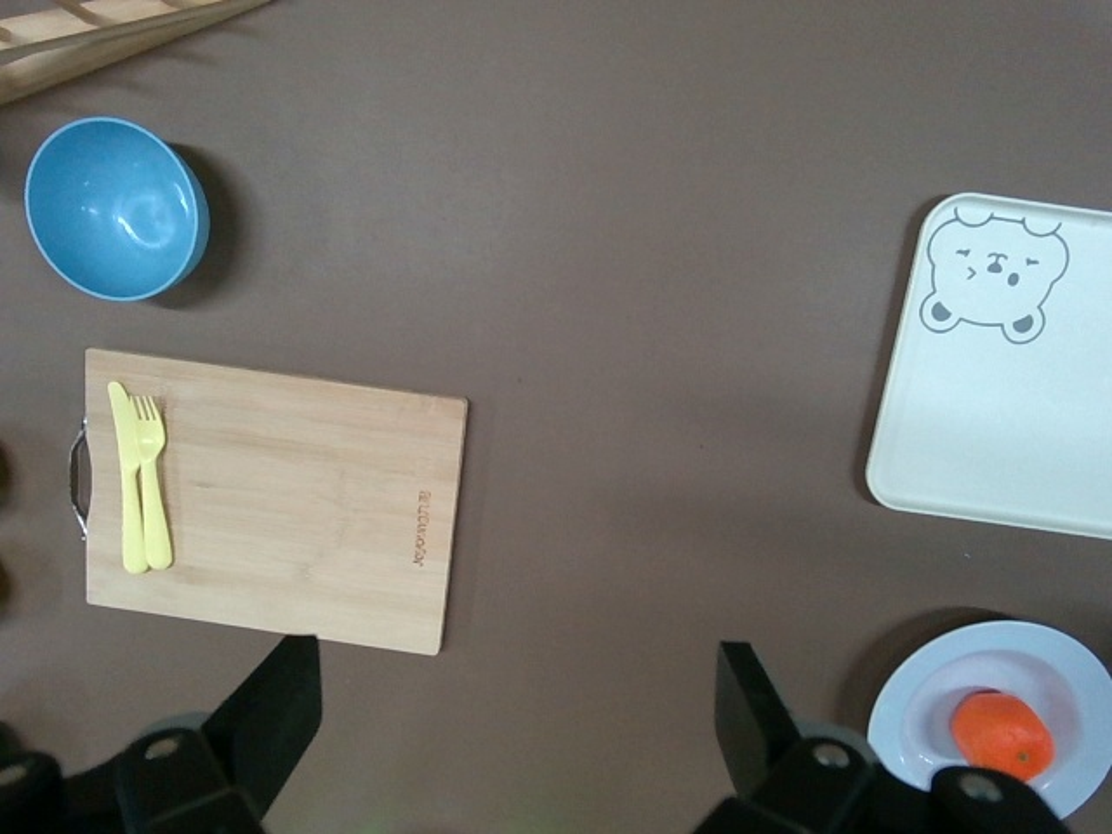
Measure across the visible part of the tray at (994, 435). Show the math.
Real span ≈ 27.0 cm
Edge pixels: (986, 520), (1030, 201)
Span in the image = sqrt((1030 - 986)^2 + (520 - 201)^2) = 322 px
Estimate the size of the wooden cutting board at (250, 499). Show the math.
Real span ≈ 32.4 cm
Edge pixels: (92, 478), (452, 527)
Span in the image = sqrt((452 - 92)^2 + (527 - 478)^2) = 363 px
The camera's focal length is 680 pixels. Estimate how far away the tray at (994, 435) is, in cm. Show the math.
Distance from the camera = focal length * real span / span in the image = 680 * 27.0 / 322 = 57.0 cm
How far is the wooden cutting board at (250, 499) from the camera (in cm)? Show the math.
Distance from the camera = focal length * real span / span in the image = 680 * 32.4 / 363 = 60.7 cm
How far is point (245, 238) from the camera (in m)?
0.563
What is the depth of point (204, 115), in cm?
54.6
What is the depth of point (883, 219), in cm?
54.9
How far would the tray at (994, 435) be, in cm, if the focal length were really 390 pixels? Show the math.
Distance from the camera = focal length * real span / span in the image = 390 * 27.0 / 322 = 32.7 cm
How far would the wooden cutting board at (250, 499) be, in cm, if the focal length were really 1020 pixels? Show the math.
Distance from the camera = focal length * real span / span in the image = 1020 * 32.4 / 363 = 91.0 cm
